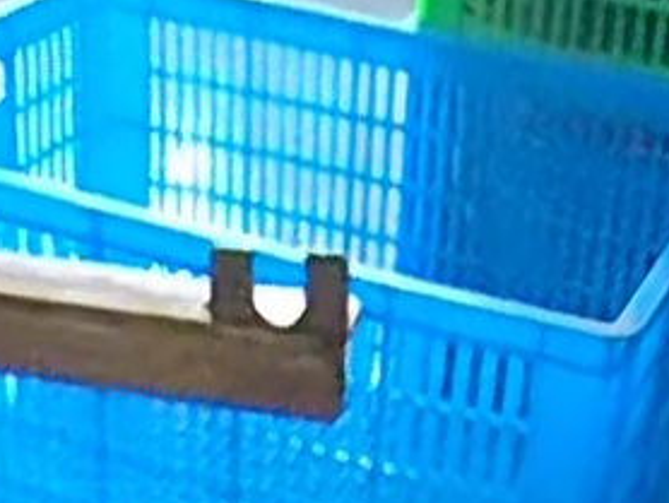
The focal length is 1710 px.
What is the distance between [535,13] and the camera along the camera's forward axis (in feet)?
5.636

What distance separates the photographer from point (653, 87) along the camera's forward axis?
1.568 meters

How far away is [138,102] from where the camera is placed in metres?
1.800

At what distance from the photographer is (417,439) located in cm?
116.8

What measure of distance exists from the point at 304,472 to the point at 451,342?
0.587 feet

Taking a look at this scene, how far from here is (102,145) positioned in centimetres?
182.8

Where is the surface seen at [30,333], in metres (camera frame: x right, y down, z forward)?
(-0.077, 0.021, 0.440)

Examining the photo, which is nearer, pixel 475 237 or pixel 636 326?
pixel 636 326

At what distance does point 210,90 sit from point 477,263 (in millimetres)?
328

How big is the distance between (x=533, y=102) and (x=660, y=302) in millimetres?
590

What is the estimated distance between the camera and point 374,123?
5.659ft

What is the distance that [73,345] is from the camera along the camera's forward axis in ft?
1.427

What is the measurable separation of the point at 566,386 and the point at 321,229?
2.346ft

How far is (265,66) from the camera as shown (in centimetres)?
174.7

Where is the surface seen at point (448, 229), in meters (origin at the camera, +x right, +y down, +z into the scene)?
(0.115, -0.022, 1.728)

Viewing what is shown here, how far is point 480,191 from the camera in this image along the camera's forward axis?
5.554ft

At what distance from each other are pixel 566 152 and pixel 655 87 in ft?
0.392

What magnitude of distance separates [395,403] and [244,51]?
677mm

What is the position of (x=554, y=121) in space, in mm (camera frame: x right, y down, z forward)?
(210, -124, 1633)
